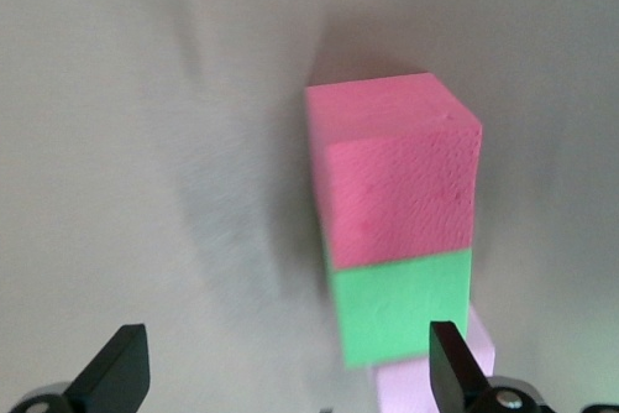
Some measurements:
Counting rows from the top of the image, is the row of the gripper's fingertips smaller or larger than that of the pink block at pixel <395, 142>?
The row number is larger for the gripper's fingertips.
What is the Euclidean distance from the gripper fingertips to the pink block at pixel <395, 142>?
Close to 74 millimetres.
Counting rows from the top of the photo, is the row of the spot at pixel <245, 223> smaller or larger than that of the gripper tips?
The row number is smaller for the spot at pixel <245, 223>.
